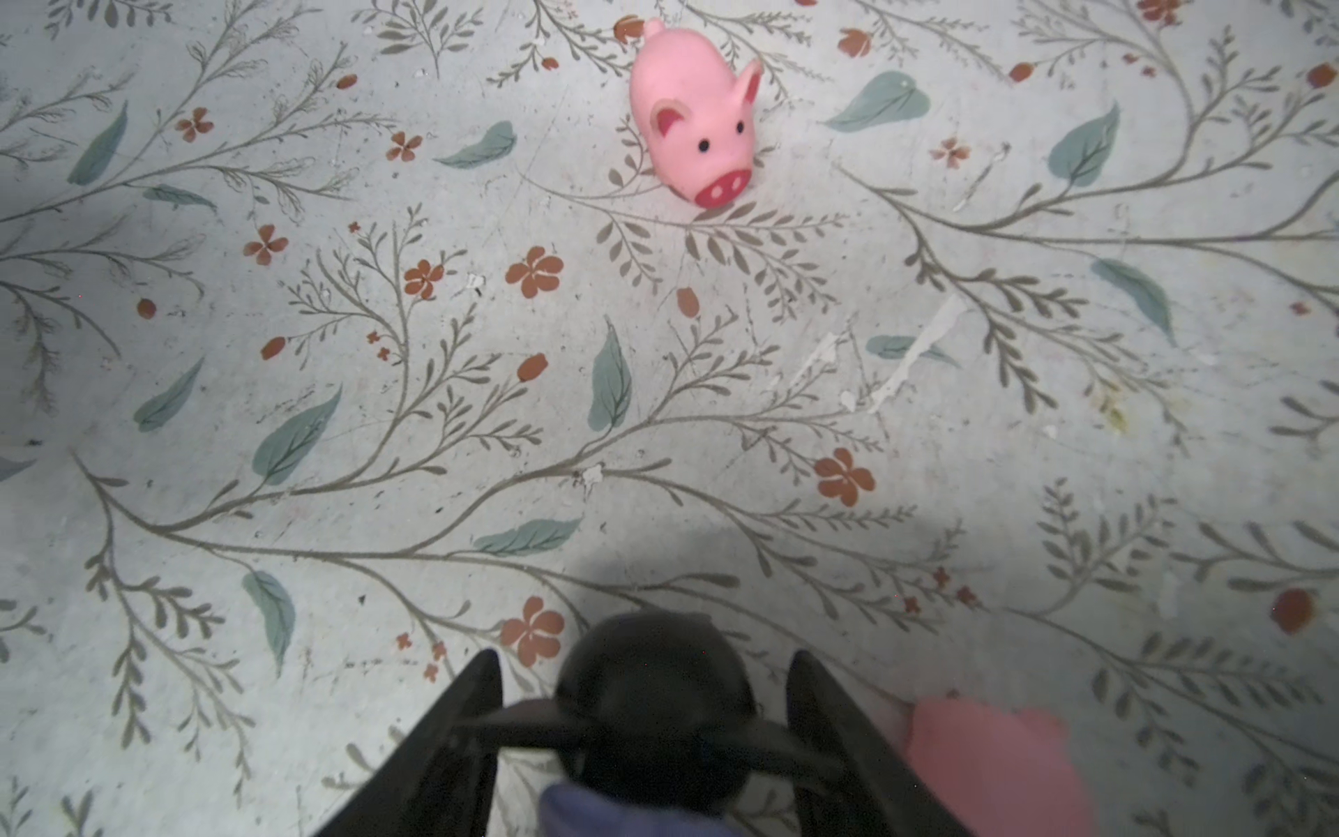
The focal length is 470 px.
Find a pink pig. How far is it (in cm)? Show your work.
Position in the image: (690, 97)
Endpoints: (632, 109), (752, 120)
Span in the image = √((752 − 632)² + (120 − 109)²) = 121 px
Real span ≈ 3.5 cm
Depth = focal length × real span / span in the image = 470 × 3.5 / 121 = 13.6 cm
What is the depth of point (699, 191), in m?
0.135
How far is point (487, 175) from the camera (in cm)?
15.6
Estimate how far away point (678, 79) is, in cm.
12.8
